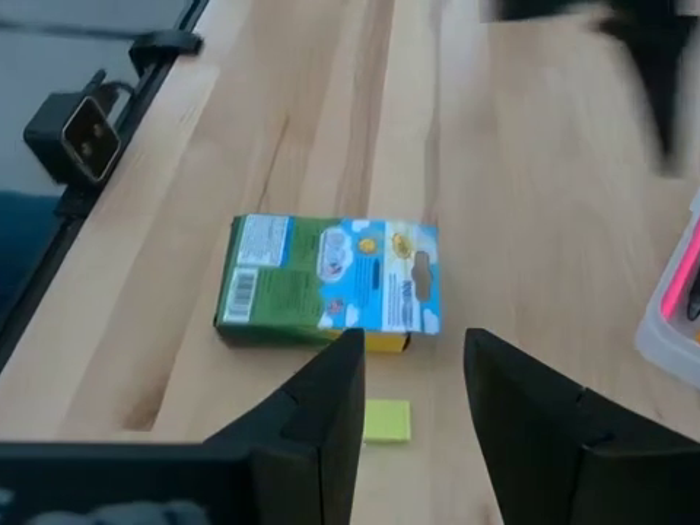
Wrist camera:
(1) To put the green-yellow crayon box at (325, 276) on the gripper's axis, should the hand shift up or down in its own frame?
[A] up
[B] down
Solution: B
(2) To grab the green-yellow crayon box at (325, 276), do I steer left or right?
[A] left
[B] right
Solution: A
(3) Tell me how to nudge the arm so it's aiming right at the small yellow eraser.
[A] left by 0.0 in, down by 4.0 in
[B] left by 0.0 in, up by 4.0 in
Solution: A
